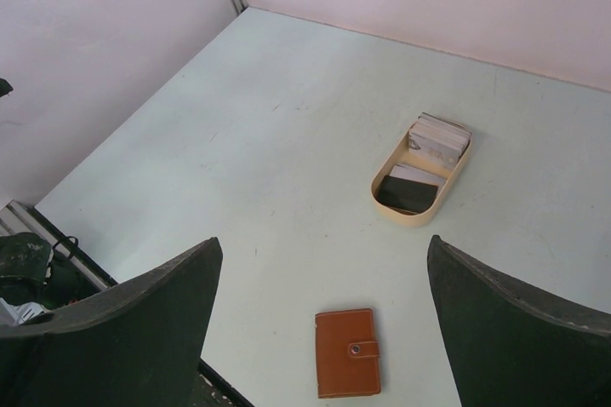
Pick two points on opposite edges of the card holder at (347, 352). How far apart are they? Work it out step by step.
Physical size: about 8.1 cm
Edge pixels: (316, 355), (379, 351)
Size in pixels = sqrt((379 - 316)^2 + (355 - 351)^2) = 63 px
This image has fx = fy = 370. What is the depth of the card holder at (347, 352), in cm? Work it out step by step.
Distance = focal length * physical size / size in pixels = 370 * 8.1 / 63 = 47.6 cm
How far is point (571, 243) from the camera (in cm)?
49.4
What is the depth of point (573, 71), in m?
0.630
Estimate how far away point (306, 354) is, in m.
0.491
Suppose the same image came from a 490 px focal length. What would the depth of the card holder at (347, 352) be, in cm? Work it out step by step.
Distance = focal length * physical size / size in pixels = 490 * 8.1 / 63 = 63.0 cm
